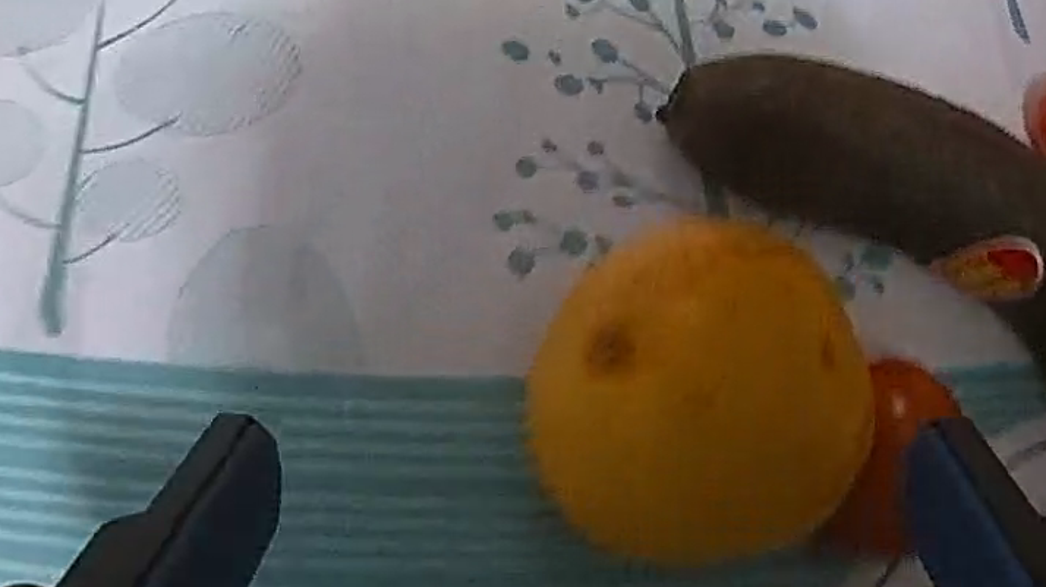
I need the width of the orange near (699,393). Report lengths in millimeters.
51 millimeters
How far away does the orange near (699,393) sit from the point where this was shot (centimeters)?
11.7 centimeters
